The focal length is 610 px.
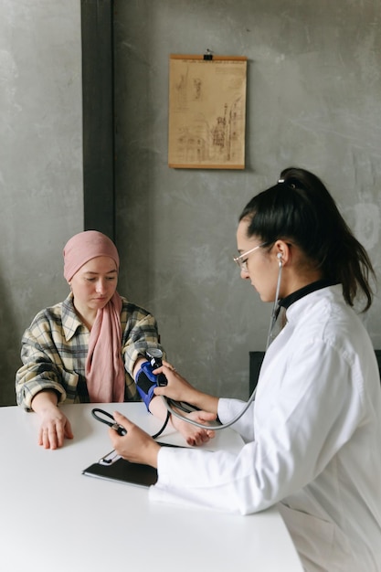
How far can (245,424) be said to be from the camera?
1.59 m

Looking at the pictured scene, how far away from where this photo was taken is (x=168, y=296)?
3.36 metres

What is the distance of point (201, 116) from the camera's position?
3227mm

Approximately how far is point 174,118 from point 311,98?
740 mm

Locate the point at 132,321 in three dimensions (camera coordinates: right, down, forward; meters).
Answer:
(-0.20, 0.12, 2.07)

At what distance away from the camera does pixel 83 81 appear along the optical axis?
2.76 meters

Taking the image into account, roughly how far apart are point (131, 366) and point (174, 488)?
0.82 meters

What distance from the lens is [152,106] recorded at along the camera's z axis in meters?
3.21

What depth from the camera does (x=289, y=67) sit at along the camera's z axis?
323 centimetres

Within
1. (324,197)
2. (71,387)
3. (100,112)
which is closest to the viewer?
(324,197)

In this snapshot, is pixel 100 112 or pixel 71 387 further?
pixel 100 112

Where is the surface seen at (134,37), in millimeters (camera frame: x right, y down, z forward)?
(-289, -1290, 3152)

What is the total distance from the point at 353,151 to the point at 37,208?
1730mm

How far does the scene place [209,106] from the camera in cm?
322

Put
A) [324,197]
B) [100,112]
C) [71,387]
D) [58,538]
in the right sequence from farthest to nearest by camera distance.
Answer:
[100,112] → [71,387] → [324,197] → [58,538]

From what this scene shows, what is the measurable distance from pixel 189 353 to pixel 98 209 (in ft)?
3.16

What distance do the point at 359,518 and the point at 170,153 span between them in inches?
93.9

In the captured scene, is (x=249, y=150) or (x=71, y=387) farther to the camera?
(x=249, y=150)

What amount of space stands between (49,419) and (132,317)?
0.64 meters

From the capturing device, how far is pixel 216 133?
127 inches

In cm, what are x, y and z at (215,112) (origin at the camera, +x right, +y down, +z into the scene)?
(13, -92, 322)

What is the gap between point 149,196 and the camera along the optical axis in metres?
3.28

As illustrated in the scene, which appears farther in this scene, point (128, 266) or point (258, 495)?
point (128, 266)
